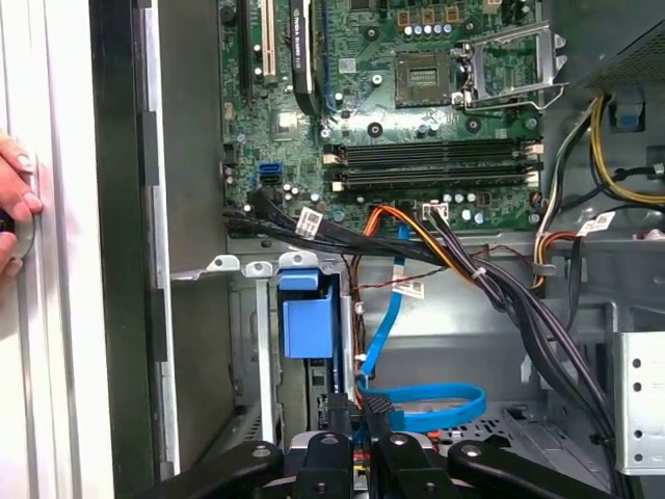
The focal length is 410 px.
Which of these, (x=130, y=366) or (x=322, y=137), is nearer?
(x=130, y=366)

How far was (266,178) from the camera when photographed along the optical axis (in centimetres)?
32.1

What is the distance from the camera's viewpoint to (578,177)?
12.54 inches

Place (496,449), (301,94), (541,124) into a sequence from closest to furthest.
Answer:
1. (496,449)
2. (301,94)
3. (541,124)

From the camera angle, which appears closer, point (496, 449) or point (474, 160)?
point (496, 449)

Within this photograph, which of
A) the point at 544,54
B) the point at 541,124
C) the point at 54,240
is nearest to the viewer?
the point at 544,54

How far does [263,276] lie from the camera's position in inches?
7.32

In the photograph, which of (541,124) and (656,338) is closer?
(656,338)

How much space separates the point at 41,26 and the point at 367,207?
327mm

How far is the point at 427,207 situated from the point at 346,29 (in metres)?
0.15

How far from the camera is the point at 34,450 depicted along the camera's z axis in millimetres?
364

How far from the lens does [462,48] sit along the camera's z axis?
0.31 m

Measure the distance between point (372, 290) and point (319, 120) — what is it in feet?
0.47

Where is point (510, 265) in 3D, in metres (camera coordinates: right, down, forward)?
(0.142, 0.009, 0.324)

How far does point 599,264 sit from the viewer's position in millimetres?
243

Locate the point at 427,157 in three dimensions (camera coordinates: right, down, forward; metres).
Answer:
(0.074, -0.073, 0.311)

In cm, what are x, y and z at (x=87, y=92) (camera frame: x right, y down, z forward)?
(-21.1, -14.1, 35.5)

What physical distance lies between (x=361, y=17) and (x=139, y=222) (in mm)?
249

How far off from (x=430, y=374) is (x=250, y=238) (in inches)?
7.28

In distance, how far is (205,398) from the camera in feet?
0.88

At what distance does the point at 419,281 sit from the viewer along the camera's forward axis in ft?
0.93

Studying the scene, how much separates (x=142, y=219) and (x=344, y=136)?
190 mm

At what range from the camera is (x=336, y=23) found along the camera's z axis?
0.32 meters
